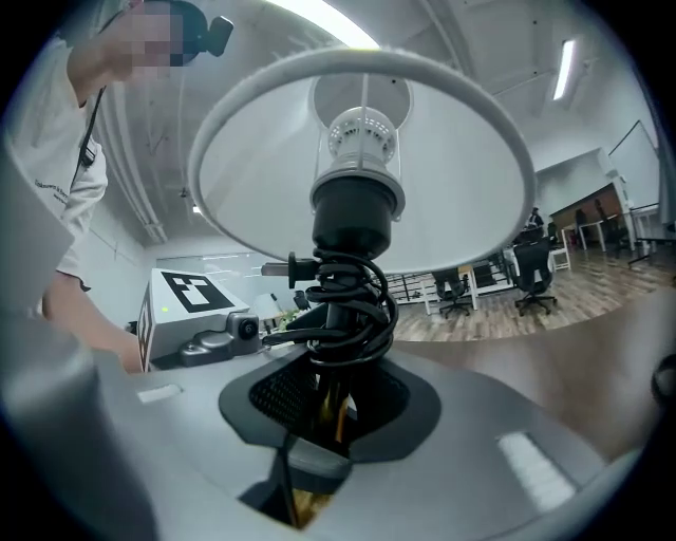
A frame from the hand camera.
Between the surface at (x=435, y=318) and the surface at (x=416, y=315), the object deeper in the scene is the surface at (x=416, y=315).
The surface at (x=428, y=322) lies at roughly 230 cm from the camera.
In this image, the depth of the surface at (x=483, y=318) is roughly 163 cm.
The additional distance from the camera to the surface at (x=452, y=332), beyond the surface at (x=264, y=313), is 67 cm.
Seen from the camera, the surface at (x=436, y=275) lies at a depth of 235 cm.
